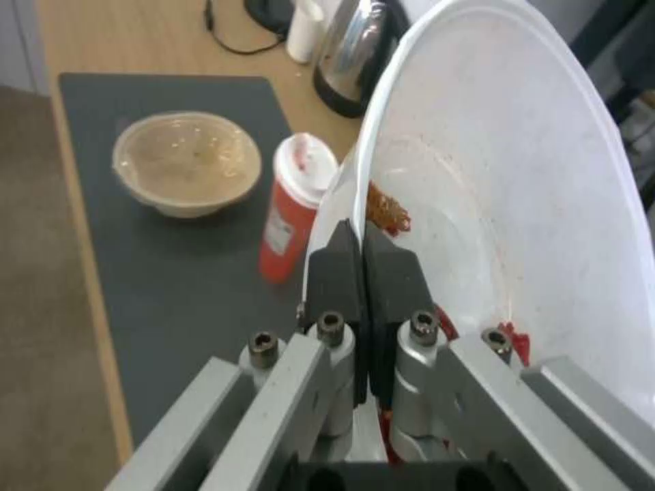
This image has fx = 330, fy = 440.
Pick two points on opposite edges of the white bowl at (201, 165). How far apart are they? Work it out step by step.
True size ≈ 21.5 cm
Edges: (112, 165), (260, 165)
Size in pixels = 260 - 112 = 148 px
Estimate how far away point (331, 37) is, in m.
0.790
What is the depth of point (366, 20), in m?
0.729
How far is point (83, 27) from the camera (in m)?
0.630
